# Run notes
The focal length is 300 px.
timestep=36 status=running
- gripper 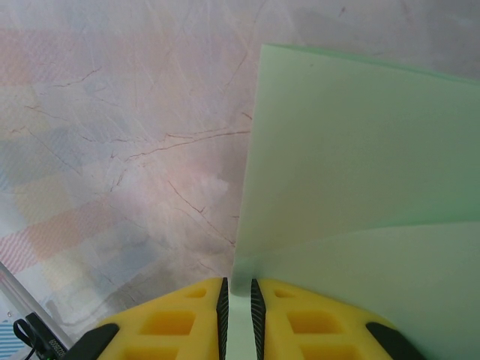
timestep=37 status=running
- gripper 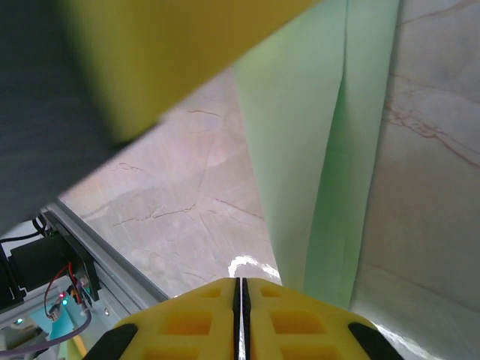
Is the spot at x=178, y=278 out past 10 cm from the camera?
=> yes
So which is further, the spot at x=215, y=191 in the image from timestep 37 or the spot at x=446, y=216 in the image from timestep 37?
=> the spot at x=215, y=191 in the image from timestep 37
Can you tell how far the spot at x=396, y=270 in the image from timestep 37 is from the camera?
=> 8.0 cm
